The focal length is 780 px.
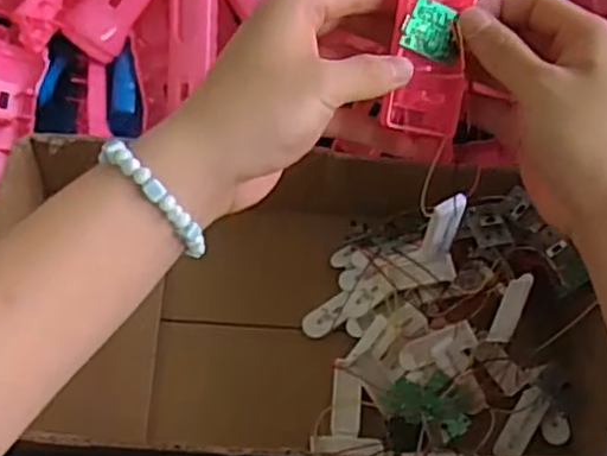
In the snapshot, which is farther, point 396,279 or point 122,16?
point 122,16

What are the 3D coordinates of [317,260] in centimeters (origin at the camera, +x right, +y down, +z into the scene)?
(1.1, 2.7, 63.9)

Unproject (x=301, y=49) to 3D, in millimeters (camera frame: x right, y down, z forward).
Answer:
(-1, -78, 343)

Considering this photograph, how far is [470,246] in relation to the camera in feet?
1.978

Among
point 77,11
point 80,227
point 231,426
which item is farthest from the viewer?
point 77,11

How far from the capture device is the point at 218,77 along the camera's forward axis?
0.335 meters

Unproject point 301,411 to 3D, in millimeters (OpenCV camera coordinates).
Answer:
(-1, 133, 568)

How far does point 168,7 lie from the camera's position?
0.698m

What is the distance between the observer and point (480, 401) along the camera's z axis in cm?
55.7

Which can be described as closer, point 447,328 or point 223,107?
point 223,107

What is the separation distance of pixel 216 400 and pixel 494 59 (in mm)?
326

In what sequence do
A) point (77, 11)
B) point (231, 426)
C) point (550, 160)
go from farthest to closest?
point (77, 11)
point (231, 426)
point (550, 160)

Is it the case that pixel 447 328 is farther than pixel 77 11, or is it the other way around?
pixel 77 11

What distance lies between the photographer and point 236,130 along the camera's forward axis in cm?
32.9

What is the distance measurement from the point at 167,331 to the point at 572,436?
1.018 ft

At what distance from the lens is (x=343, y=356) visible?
586 millimetres

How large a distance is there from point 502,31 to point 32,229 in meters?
0.229

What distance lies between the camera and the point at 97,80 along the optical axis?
70.2 centimetres

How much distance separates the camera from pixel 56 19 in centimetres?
68.5

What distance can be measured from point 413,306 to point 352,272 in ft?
0.183

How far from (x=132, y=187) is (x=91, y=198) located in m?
0.016

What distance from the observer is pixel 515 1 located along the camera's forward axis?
38.8 cm

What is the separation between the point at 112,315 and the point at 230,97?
103mm
